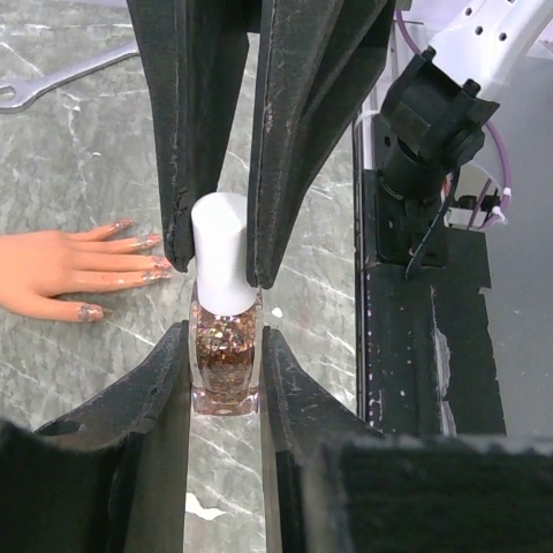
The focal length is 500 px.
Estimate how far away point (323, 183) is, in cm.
53.7
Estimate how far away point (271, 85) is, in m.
0.100
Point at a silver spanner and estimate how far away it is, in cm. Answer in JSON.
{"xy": [28, 91], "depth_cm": 56.9}
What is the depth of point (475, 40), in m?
0.380
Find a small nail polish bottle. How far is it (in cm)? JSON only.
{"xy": [227, 311], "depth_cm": 13.1}
